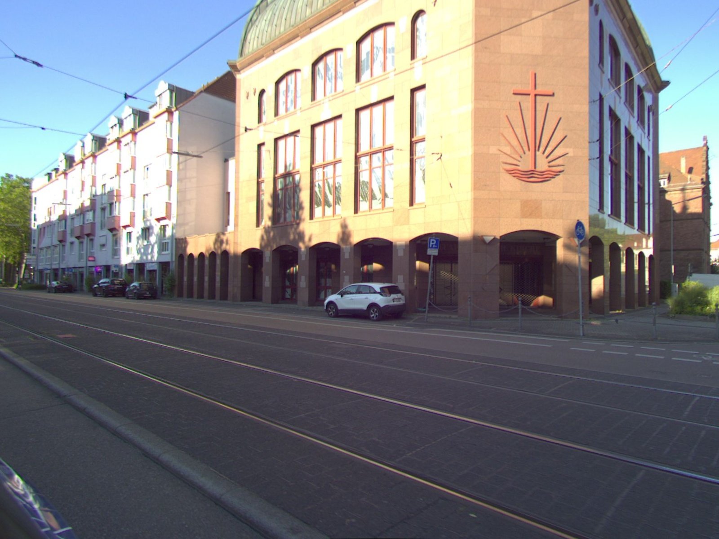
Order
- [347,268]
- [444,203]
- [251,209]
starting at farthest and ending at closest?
[251,209], [347,268], [444,203]

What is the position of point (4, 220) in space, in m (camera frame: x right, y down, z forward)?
(-58.14, -7.88, 76.56)

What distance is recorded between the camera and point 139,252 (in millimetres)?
44164

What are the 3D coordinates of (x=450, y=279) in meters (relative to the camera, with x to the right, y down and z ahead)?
(5.43, 0.59, 26.35)

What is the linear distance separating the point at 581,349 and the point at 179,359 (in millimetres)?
11070

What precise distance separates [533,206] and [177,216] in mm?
30928

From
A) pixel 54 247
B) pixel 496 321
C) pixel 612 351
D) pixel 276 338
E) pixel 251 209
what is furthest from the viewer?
pixel 54 247

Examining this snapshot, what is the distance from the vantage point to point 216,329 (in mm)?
19128

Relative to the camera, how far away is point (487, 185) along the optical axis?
18.1 m

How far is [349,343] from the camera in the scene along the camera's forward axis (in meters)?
14.4

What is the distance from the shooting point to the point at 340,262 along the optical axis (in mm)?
23896

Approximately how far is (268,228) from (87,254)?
38.4m

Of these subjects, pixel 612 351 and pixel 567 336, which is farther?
pixel 567 336

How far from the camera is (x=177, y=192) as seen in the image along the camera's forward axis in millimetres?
39087

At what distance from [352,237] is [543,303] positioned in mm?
11027

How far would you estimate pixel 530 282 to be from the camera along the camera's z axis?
26.2m

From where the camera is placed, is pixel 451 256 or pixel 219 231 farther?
pixel 219 231

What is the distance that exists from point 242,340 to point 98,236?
47.8 metres

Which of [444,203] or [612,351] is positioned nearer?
[612,351]

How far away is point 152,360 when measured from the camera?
10.3 meters

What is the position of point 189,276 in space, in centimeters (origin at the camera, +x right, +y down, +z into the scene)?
(-1373, 56, 3713)

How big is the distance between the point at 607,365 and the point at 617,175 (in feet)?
57.8

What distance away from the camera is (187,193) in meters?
39.7
